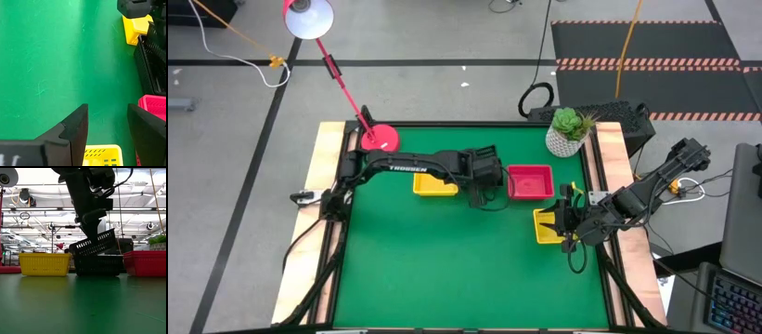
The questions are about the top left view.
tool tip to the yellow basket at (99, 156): 15.9 cm
